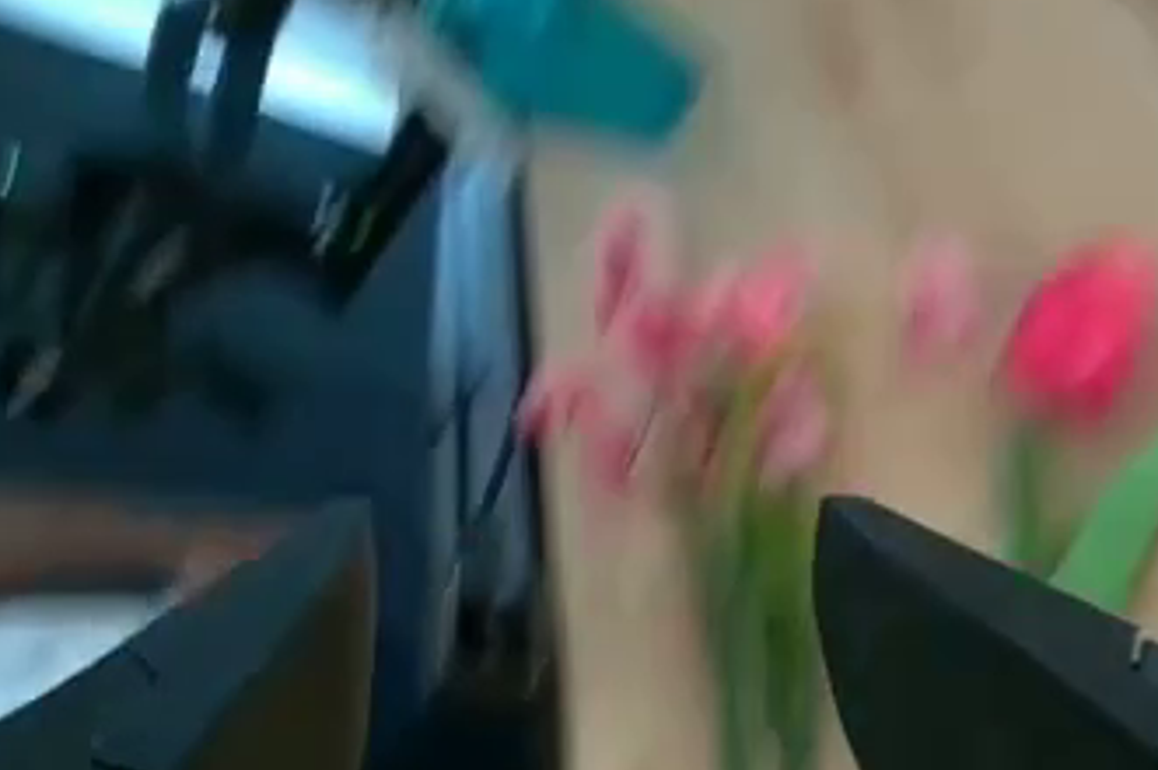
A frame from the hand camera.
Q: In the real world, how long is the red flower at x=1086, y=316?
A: ~49 mm.
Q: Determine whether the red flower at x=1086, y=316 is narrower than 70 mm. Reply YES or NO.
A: YES.
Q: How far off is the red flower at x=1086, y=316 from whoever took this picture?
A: ~306 mm.
